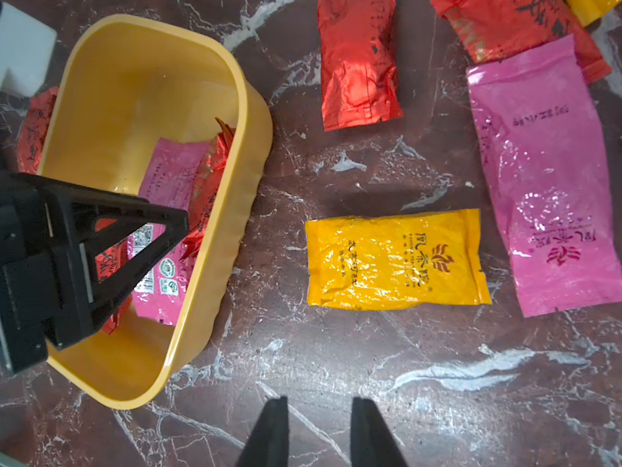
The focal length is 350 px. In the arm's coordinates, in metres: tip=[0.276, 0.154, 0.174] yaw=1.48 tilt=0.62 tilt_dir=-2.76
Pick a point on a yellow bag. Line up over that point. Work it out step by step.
Yellow bag: at (401, 262)
Going straight down, the gripper lands at: (390, 310)
Gap right in the image ≈ 0.011 m
Gap up in the image ≈ 0.034 m
Image right, in the arm's axes = (cos(yaw), sin(yaw)) = (cos(1.48), sin(1.48)) = (0.091, 0.996)
Image up, in the arm's axes = (-sin(yaw), cos(yaw)) = (-0.996, 0.091)
Move = gap right × image right + gap up × image up = 0.011 × (0.091, 0.996) + 0.034 × (-0.996, 0.091) = (-0.033, 0.014) m
New position = tip + move = (0.276, 0.154) + (-0.033, 0.014) = (0.243, 0.168) m
Distance to move = √((-0.033)² + 0.014²) = 0.036 m
Lined up before the move (within 0.02 m)? 0.036 ≥ 0.02, so no
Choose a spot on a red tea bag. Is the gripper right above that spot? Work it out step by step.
Red tea bag: at (355, 10)
Going straight down, the gripper lands at: (390, 310)
Gap right in the image ≈ -0.017 m
Gap up in the image ≈ 0.188 m
Image right, in the arm's axes = (cos(yaw), sin(yaw)) = (cos(1.48), sin(1.48)) = (0.091, 0.996)
Image up, in the arm's axes = (-sin(yaw), cos(yaw)) = (-0.996, 0.091)
Move = gap right × image right + gap up × image up = -0.017 × (0.091, 0.996) + 0.188 × (-0.996, 0.091) = (-0.189, 0.000) m
New position = tip + move = (0.276, 0.154) + (-0.189, 0.000) = (0.087, 0.154) m
Distance to move = √((-0.189)² + 0.000²) = 0.189 m
Lined up (within 0.02 m)? 0.189 ≥ 0.02, so no
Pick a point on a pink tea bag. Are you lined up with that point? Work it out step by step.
Pink tea bag: at (534, 112)
Going straight down, the gripper lands at: (390, 310)
Gap right in the image ≈ 0.082 m
Gap up in the image ≈ 0.110 m
Image right, in the arm's axes = (cos(yaw), sin(yaw)) = (cos(1.48), sin(1.48)) = (0.091, 0.996)
Image up, in the arm's axes = (-sin(yaw), cos(yaw)) = (-0.996, 0.091)
Move = gap right × image right + gap up × image up = 0.082 × (0.091, 0.996) + 0.110 × (-0.996, 0.091) = (-0.102, 0.092) m
New position = tip + move = (0.276, 0.154) + (-0.102, 0.092) = (0.174, 0.246) m
Distance to move = √((-0.102)² + 0.092²) = 0.137 m
Lined up (within 0.02 m)? 0.137 ≥ 0.02, so no
